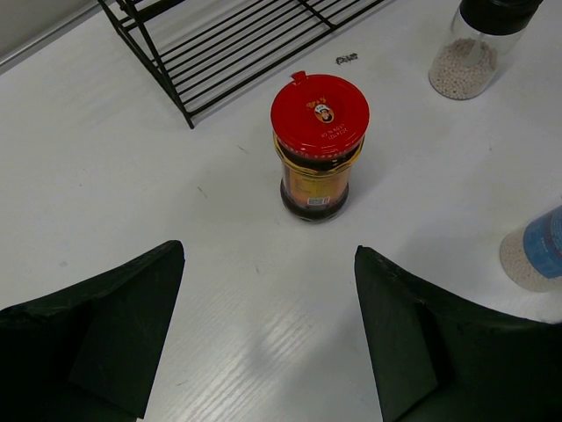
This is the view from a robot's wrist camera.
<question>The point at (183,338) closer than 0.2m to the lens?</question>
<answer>No</answer>
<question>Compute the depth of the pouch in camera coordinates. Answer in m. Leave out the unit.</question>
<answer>Not found</answer>
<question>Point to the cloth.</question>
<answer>No cloth in this image</answer>
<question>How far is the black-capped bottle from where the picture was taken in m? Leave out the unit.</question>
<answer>0.32</answer>
